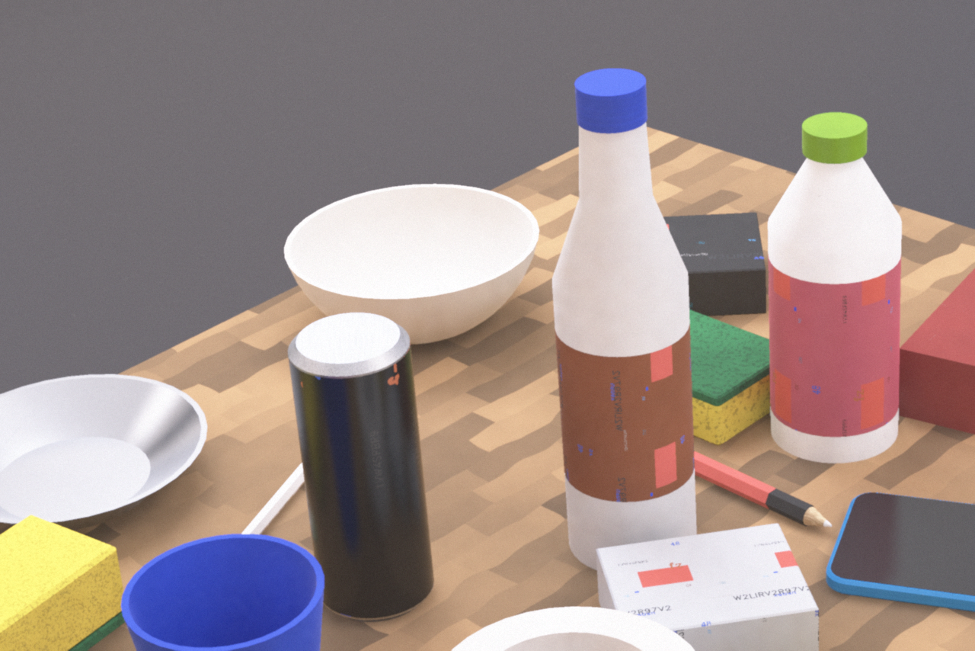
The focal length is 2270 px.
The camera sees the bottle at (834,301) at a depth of 107.0 cm.
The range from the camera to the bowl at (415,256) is 131.3 cm.
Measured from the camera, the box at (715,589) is 97.7 cm away.
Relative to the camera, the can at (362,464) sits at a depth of 98.0 cm.
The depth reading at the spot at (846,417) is 110.0 cm.
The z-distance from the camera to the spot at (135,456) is 115.9 cm.
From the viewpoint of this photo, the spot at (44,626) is 99.3 cm away.
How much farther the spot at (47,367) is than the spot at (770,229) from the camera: 146.6 cm.
